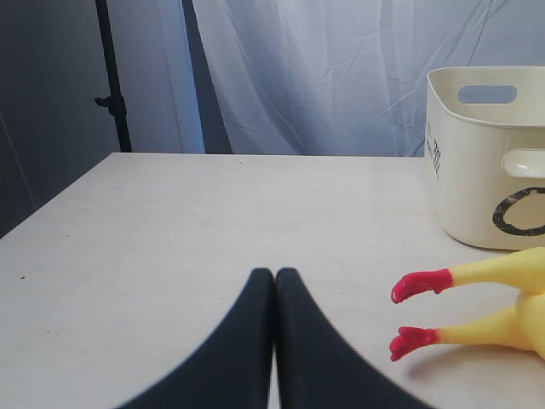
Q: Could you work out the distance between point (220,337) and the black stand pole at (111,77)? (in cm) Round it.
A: 81 centimeters
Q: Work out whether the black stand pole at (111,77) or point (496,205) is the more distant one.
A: the black stand pole at (111,77)
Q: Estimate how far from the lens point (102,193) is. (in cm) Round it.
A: 63 centimeters
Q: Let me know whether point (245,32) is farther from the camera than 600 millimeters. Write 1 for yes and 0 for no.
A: 1
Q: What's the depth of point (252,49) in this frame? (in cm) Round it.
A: 86 centimeters
